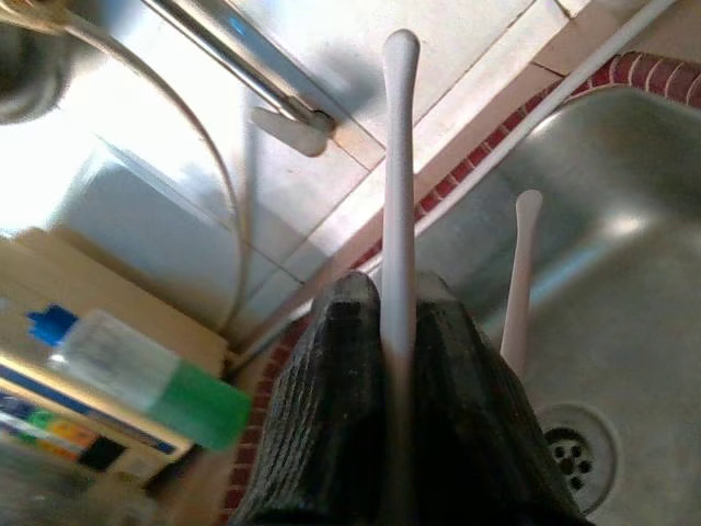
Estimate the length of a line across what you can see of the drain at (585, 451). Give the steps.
True size: about 6.8 cm
Edges: (562, 404), (607, 494)
Size in the image = sqrt((607 - 562)^2 + (494 - 404)^2) = 101 px
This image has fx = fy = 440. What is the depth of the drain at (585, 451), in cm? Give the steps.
Depth = focal length * true size / size in the image = 440 * 6.8 / 101 = 29.6 cm
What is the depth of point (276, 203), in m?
0.48
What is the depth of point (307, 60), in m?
0.41
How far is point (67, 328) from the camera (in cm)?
37.1
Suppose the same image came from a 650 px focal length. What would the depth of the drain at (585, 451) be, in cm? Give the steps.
Depth = focal length * true size / size in the image = 650 * 6.8 / 101 = 43.8 cm
